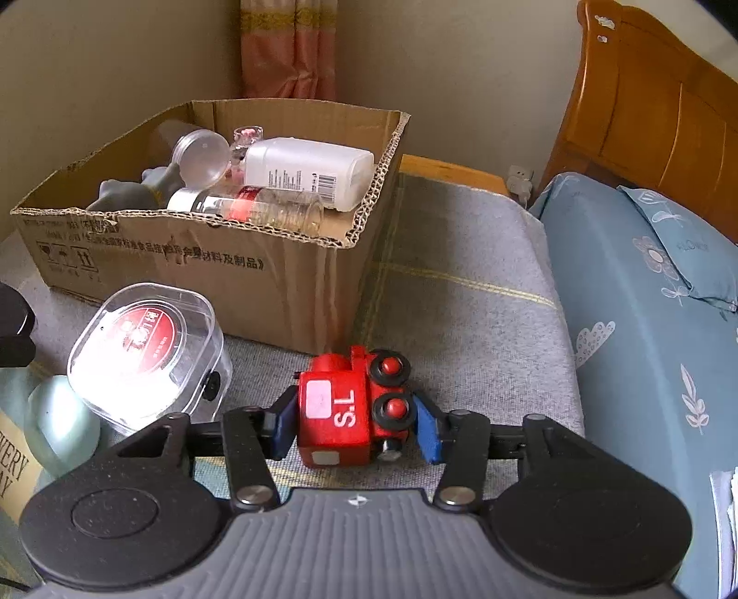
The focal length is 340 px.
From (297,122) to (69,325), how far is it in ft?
0.936

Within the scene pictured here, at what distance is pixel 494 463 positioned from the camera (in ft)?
0.496

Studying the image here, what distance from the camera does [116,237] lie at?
14.0 cm

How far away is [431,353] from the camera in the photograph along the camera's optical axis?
0.635 ft

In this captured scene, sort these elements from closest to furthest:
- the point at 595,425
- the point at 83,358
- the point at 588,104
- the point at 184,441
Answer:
the point at 184,441 < the point at 83,358 < the point at 595,425 < the point at 588,104

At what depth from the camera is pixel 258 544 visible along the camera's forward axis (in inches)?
1.66

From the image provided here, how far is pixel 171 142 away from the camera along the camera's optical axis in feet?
0.845

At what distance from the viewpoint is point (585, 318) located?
0.562 meters

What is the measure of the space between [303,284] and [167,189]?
0.480ft

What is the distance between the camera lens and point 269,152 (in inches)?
8.83

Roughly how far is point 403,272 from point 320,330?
0.101 m

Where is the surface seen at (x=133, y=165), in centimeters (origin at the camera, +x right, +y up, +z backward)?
(-21.7, 14.8, -26.1)

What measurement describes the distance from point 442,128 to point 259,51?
62.9cm

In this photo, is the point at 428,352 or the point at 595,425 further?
the point at 595,425

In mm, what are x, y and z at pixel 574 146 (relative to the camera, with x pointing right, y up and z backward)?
(608, 473, -726)

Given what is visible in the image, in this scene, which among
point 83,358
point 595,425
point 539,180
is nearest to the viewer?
point 83,358

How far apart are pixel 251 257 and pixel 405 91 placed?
1058 mm

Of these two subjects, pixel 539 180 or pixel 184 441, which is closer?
pixel 184 441

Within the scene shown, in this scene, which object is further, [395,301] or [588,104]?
[588,104]

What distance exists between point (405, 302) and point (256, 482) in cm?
17.2

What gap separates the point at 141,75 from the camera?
0.416 m

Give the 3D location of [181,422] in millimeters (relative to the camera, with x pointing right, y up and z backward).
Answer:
(-50, -30, -86)

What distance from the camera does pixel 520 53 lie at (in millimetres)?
720
